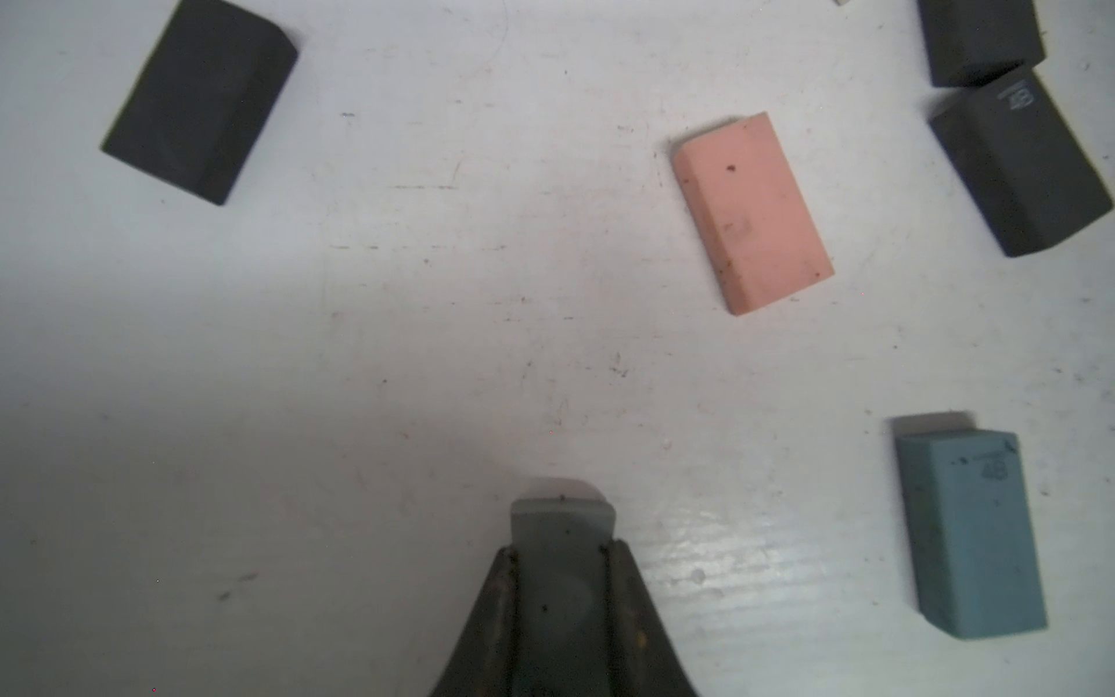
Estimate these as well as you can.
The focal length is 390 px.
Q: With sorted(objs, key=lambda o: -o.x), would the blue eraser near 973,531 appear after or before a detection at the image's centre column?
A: before
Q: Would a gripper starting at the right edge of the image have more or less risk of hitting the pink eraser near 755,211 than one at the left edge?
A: more
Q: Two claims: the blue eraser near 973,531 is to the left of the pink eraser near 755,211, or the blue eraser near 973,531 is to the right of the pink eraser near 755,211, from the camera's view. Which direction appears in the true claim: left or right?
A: right
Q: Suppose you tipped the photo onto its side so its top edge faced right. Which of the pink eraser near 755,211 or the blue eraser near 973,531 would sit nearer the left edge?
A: the blue eraser
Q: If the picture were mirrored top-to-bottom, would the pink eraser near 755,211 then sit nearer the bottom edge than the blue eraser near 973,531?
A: yes
